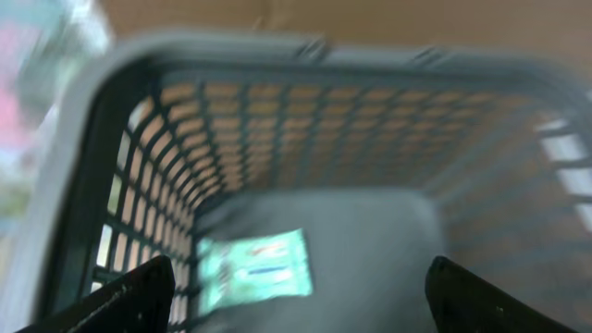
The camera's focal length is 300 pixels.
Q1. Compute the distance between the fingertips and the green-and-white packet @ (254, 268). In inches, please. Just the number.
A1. 12

